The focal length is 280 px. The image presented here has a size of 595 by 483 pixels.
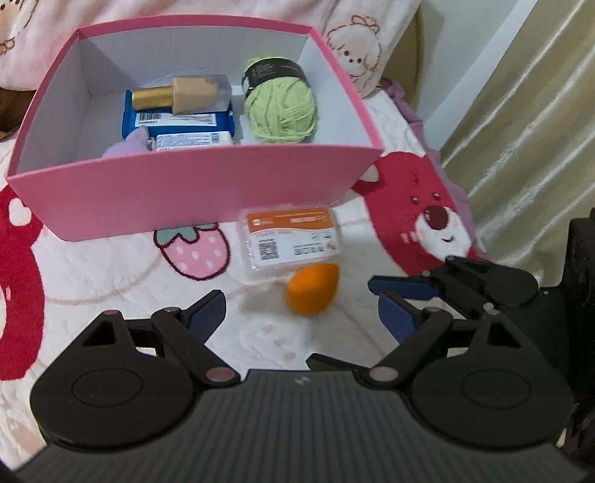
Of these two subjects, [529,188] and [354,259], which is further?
[529,188]

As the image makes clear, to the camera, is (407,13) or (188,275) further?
(407,13)

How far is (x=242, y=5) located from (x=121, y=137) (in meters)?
0.201

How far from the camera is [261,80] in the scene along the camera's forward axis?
0.851 ft

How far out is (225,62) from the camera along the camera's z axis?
27.1 cm

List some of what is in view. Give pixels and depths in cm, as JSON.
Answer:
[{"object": "orange label", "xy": [292, 242], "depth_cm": 24.1}, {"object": "orange egg-shaped sponge", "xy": [310, 290], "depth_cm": 23.2}, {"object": "open pink box", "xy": [185, 193], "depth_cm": 19.2}, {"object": "gold cap", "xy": [152, 97], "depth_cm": 23.2}]

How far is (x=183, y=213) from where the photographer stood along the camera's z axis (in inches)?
8.53

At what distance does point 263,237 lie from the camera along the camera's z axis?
0.765 feet

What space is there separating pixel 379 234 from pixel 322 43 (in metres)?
0.233

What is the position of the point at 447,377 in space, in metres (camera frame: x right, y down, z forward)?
(0.036, 0.035, 0.057)

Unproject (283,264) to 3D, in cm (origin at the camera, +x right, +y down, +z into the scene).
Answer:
(-1.7, 2.1, 23.4)

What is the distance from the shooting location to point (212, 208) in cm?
22.4

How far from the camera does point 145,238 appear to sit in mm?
222

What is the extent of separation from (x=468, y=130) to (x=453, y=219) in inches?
14.97

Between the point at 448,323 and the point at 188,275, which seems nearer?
the point at 448,323

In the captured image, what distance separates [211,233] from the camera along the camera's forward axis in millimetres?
244

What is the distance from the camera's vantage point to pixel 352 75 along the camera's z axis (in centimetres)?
35.5

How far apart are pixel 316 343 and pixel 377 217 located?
163 mm
